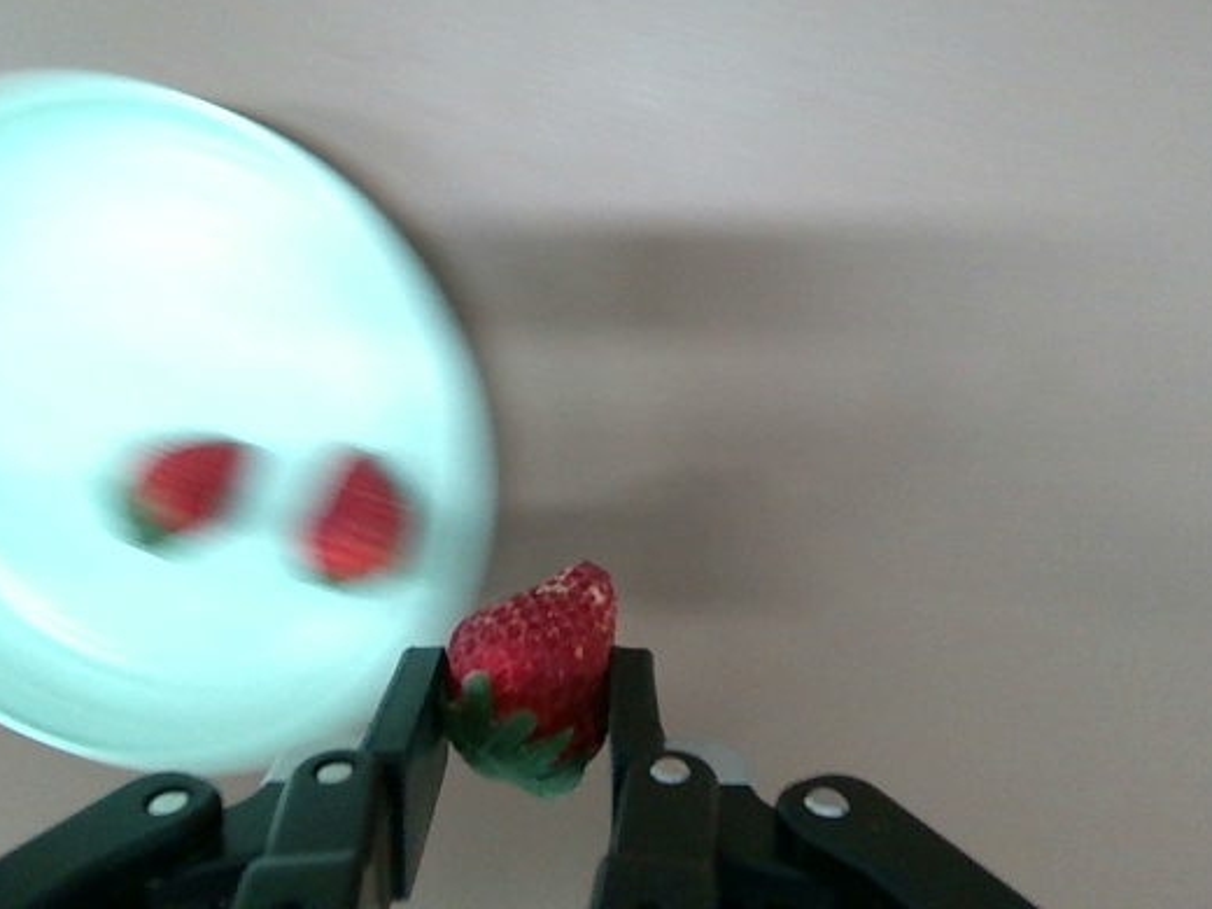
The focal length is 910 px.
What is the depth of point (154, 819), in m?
0.10
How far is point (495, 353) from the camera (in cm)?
26.2
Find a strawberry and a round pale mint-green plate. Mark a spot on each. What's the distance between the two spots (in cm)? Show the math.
Strawberry: at (530, 658), depth ≈ 14.2 cm
Round pale mint-green plate: at (89, 266), depth ≈ 26.0 cm
Gap in the image plane ≈ 15.3 cm
Depth gap = 26.0 - 14.2 = 11.8 cm
Total distance = √(gap in the image plane² + depth gap²) = √(15.3² + 11.8²) = 19.3 cm
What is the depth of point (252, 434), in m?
0.27
